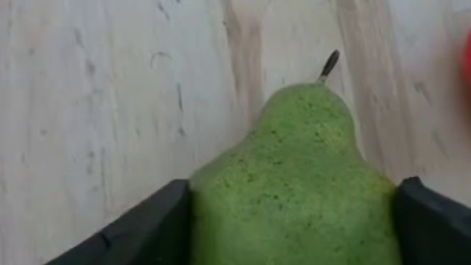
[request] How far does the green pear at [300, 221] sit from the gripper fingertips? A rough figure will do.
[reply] 2 cm.
